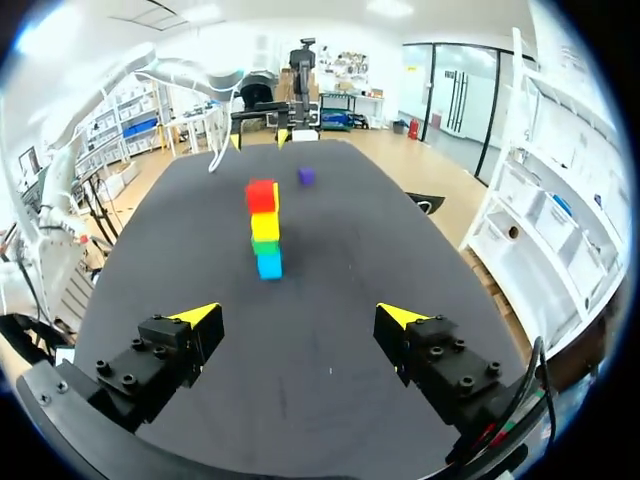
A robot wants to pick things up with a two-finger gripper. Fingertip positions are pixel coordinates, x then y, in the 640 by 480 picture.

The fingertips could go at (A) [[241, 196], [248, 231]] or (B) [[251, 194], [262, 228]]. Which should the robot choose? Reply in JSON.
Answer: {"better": "B", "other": "slips"}

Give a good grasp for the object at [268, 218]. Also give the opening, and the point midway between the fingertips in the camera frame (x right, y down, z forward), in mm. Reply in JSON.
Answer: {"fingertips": [[240, 215], [286, 211]], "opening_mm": 55, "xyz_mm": [-50, -22, 244]}

